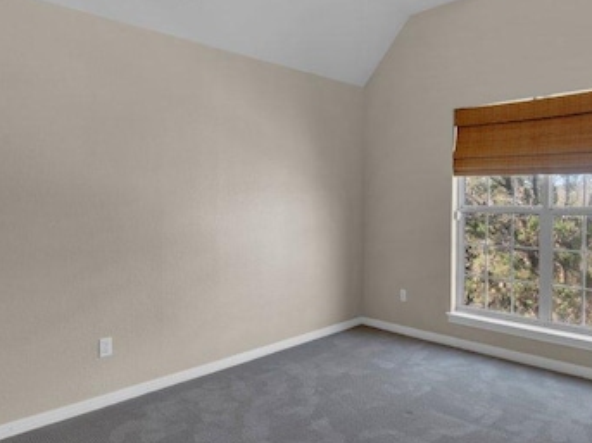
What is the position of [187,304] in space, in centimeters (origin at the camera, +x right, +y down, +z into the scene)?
(-74, 58, 356)

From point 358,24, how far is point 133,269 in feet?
8.61

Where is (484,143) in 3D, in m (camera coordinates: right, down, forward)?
(1.54, -0.64, 3.67)

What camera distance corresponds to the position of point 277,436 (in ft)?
8.70

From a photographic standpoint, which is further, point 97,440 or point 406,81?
point 406,81

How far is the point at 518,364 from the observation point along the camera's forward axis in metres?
3.48

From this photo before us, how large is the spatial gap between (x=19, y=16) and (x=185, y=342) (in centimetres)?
223

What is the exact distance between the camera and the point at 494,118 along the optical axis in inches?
141

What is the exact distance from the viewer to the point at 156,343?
11.2 ft

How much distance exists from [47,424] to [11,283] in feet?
2.71

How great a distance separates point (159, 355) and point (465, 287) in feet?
8.06

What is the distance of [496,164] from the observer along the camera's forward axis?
11.8 ft

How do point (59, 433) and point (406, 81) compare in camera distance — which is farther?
point (406, 81)

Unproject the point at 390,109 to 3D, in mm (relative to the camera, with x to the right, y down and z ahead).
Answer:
(918, -1073, 4388)

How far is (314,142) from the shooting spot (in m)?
4.28

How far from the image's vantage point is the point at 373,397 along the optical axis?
3.07 m

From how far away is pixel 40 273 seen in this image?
9.68 feet

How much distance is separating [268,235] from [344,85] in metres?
1.63

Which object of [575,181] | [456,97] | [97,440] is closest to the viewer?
[97,440]

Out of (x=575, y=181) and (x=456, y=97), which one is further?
(x=456, y=97)

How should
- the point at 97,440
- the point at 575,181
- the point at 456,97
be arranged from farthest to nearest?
the point at 456,97, the point at 575,181, the point at 97,440

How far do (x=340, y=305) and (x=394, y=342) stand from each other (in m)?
0.66

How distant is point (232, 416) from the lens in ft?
9.60
